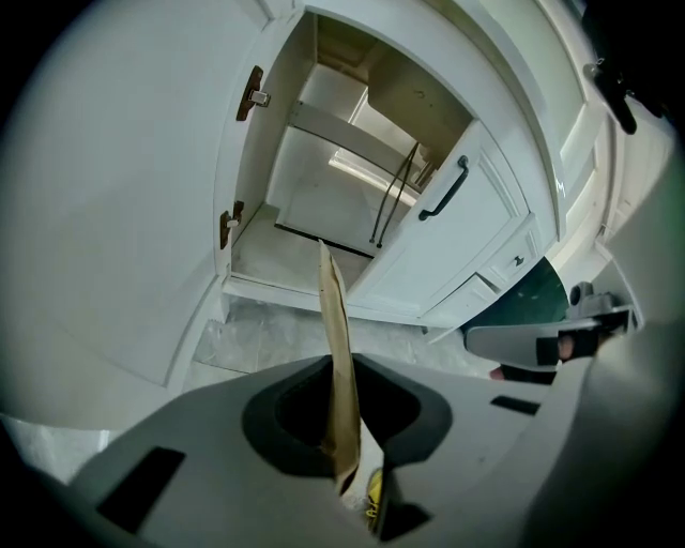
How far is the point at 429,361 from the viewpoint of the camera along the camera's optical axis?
2.178ft

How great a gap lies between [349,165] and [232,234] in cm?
48.8

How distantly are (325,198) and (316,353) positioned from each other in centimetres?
59.1

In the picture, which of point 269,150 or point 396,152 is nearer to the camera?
point 269,150

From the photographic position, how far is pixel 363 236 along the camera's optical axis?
78.9 cm

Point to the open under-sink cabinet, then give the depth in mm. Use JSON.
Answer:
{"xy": [321, 215], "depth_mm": 689}

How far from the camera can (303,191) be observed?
598 mm

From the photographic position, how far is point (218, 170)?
0.134 metres

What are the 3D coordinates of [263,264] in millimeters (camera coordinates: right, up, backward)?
(-180, 24, -351)

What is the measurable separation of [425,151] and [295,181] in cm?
46.6

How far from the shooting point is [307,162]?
51.6cm

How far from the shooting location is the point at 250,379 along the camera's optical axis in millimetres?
63

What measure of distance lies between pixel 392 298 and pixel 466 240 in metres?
0.220

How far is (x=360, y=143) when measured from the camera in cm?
46.8

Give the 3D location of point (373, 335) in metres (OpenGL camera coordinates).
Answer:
(0.126, -0.246, -0.628)

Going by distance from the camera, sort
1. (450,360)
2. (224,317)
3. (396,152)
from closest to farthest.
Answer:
(224,317), (396,152), (450,360)

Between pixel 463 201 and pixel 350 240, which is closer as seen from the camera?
pixel 463 201

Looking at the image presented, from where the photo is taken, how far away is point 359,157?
1.730 ft
